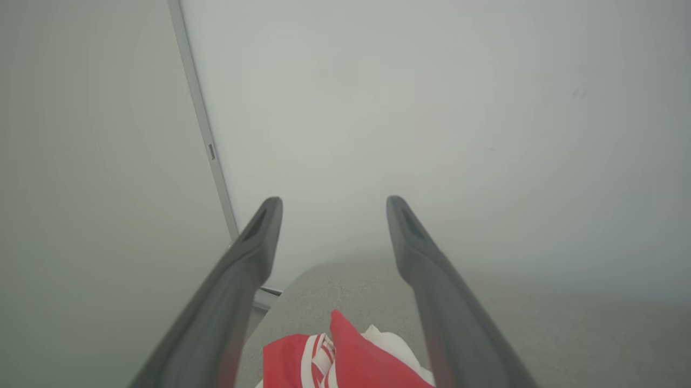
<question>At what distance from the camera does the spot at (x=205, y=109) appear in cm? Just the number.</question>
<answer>65.0</answer>
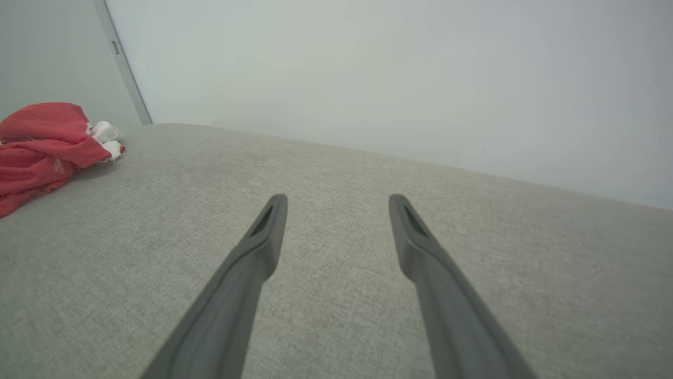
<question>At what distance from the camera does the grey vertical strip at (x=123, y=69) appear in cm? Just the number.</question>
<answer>78.0</answer>
